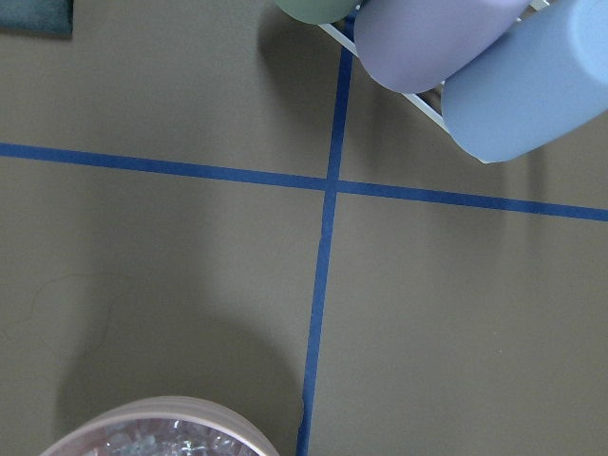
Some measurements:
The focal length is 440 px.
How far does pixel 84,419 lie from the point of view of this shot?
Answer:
Pixel 84,419 sits about 0.360 m away.
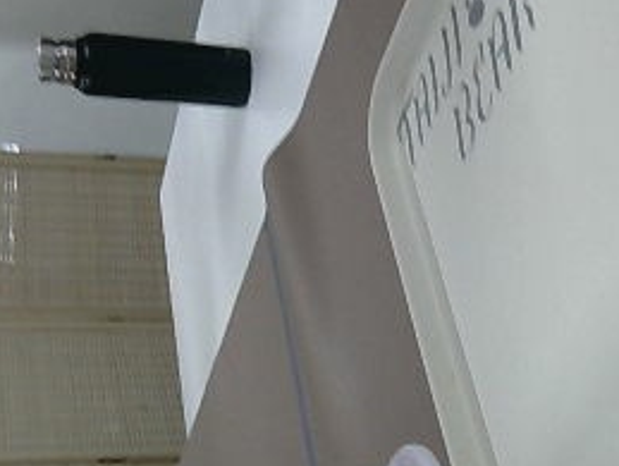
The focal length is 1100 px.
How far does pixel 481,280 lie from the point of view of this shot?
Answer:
Pixel 481,280 sits about 0.456 m away.
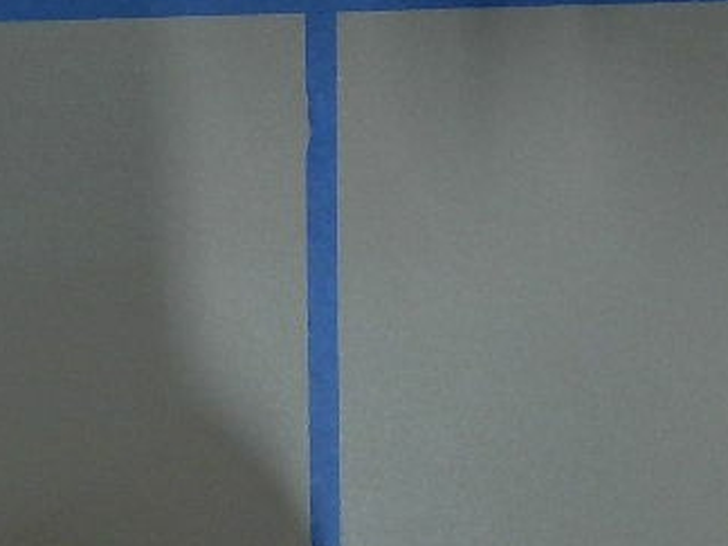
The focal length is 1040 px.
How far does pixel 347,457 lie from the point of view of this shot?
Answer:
Pixel 347,457 sits about 0.353 m away.
